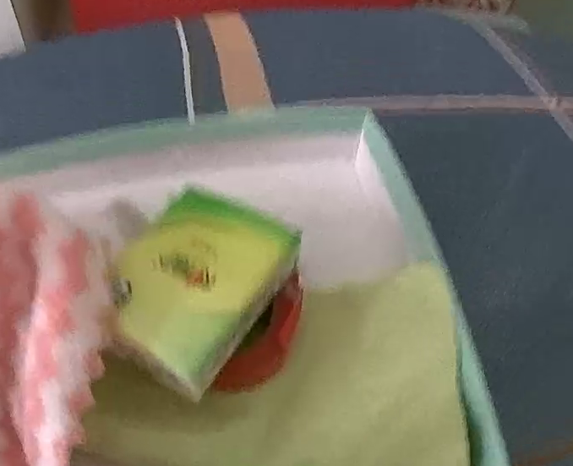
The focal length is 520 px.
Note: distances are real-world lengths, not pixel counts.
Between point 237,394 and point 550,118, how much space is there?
0.925 ft

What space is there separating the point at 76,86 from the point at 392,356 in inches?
10.30

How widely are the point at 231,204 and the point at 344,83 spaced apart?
0.167m

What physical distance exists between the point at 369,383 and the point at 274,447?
40mm

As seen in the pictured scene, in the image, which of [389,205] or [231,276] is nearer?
[231,276]

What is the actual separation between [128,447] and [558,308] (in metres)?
0.195

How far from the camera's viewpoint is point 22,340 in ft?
0.471

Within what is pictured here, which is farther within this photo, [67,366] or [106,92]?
[106,92]

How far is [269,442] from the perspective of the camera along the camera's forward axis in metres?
0.161

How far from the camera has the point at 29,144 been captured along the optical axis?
275 mm

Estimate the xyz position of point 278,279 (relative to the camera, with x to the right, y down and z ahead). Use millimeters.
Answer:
(-3, 16, 176)

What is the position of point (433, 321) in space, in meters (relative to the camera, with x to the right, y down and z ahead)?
(0.053, 0.030, 0.180)

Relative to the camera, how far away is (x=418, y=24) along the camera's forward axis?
0.392 meters

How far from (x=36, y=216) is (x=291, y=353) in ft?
0.328

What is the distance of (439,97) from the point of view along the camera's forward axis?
31.7 cm

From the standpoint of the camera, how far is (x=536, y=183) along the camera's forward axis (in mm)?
272

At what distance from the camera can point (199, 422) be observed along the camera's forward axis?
0.164m

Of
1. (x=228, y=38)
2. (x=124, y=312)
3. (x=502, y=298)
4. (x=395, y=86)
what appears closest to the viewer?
(x=124, y=312)

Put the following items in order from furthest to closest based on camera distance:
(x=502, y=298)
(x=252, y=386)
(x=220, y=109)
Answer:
(x=220, y=109)
(x=502, y=298)
(x=252, y=386)

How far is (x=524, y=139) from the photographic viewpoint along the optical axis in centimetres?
29.8

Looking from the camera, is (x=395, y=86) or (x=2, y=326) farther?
(x=395, y=86)

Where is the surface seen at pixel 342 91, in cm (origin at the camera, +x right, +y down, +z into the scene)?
(3.5, -8.8, 31.2)

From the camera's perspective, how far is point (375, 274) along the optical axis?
221 millimetres
